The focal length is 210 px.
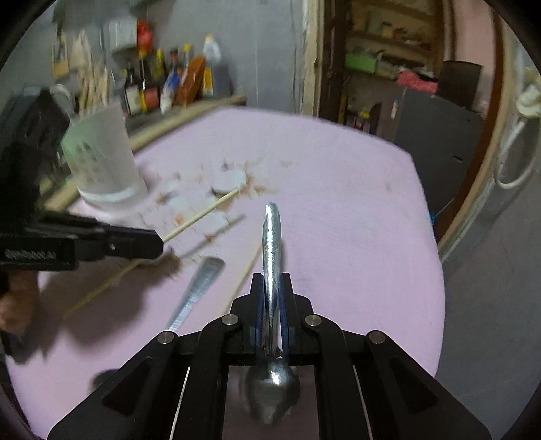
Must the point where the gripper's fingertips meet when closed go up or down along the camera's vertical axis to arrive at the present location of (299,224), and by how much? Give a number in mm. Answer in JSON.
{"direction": "up", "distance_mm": 38}

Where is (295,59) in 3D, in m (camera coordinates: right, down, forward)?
(0.085, -0.527, 0.498)

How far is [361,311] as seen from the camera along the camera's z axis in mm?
126

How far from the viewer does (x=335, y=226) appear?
0.609 ft

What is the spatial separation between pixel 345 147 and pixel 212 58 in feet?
1.847

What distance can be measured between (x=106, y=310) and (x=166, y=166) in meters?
0.224

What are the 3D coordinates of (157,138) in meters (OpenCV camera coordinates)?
(-0.251, -0.199, 0.395)

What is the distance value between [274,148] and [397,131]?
0.840 m

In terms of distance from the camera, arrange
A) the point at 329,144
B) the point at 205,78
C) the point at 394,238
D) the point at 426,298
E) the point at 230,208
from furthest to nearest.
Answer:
the point at 205,78
the point at 329,144
the point at 230,208
the point at 394,238
the point at 426,298

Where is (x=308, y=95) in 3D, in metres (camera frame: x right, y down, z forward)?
(0.134, -0.430, 0.581)

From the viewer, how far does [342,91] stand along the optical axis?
1.319 m

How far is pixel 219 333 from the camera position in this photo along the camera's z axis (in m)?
0.069

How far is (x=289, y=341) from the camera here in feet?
0.228

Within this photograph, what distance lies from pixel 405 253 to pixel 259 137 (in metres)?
0.281

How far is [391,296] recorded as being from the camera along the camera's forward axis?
0.131 meters

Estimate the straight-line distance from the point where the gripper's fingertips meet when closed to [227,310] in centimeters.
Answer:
3.7

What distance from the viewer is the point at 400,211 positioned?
0.198 metres

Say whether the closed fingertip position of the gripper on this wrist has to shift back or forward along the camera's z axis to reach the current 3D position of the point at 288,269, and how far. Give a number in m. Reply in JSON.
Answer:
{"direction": "forward", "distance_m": 0.025}

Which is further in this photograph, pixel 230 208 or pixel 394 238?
pixel 230 208

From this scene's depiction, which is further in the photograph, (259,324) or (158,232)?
(158,232)

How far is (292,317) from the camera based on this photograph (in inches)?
3.24

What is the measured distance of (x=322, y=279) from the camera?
0.147 metres

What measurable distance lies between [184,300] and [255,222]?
95 millimetres

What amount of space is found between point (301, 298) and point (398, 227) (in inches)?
5.71

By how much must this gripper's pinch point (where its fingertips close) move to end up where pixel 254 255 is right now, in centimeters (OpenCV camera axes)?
(-1.3, -1.3, 3.8)

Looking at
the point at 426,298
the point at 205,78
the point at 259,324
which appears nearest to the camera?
the point at 259,324

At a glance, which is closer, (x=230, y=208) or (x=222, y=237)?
(x=222, y=237)
